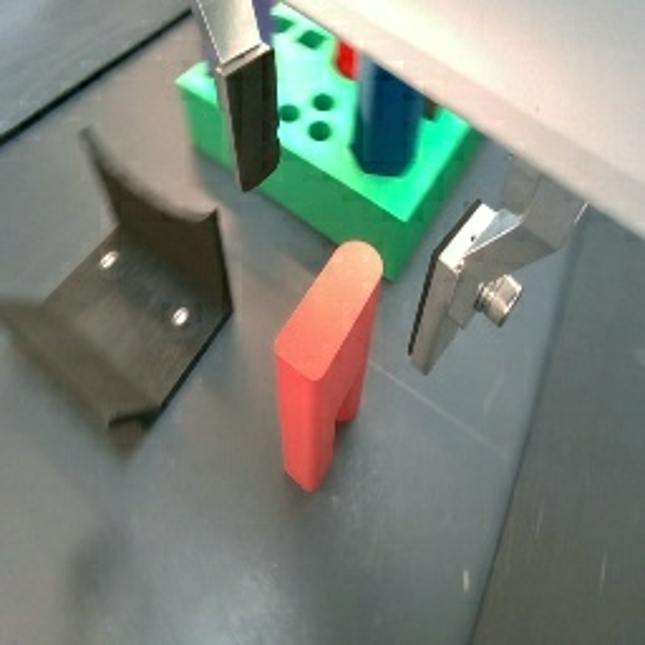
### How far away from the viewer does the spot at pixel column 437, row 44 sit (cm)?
Close to 7.1 cm.

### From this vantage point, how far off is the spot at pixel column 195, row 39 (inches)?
19.0 in, roughly.

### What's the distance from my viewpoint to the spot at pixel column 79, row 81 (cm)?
Maybe 42.1 cm.

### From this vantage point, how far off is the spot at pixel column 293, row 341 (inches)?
That's 6.5 in.

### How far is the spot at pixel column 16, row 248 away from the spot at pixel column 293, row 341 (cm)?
About 28.9 cm, straight-line.

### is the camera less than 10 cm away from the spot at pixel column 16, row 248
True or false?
False.

